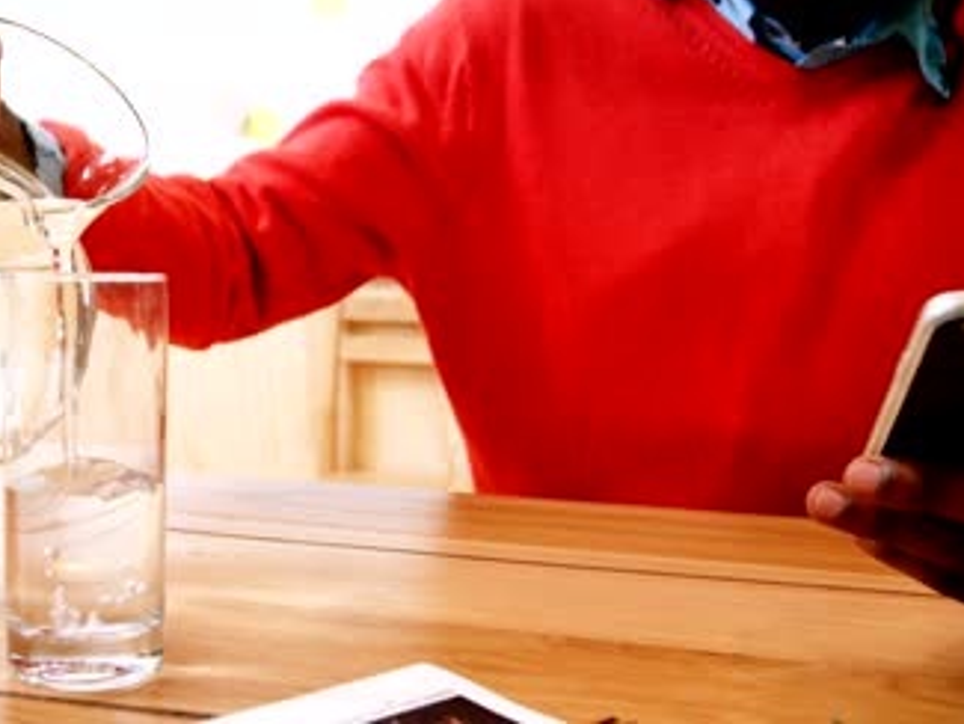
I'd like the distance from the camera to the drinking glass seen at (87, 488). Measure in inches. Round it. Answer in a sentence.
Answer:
Looking through the camera, the drinking glass seen at (87, 488) is about 32 in away.
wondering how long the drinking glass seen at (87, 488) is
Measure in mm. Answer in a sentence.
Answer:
A ruler laid along the drinking glass seen at (87, 488) would read about 160 mm.
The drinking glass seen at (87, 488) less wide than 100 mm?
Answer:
yes
